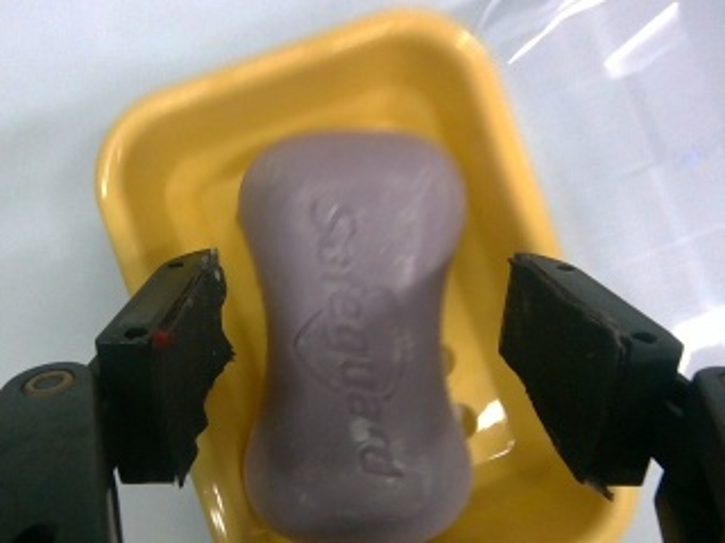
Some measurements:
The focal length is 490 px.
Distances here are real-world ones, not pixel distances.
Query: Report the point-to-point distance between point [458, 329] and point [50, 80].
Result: approx 5.7 in
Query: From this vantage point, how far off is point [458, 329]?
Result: The camera is 5.8 in from point [458, 329].
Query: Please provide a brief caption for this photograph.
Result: Robotic gripper above a bar of soap
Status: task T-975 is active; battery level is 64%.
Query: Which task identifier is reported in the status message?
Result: The reported task identifier is T-975.
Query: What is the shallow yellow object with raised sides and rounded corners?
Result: It is a dish or tray.
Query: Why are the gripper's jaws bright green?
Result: They are black, not bright green.
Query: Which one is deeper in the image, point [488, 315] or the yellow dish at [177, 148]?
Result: Point [488, 315] is farther.
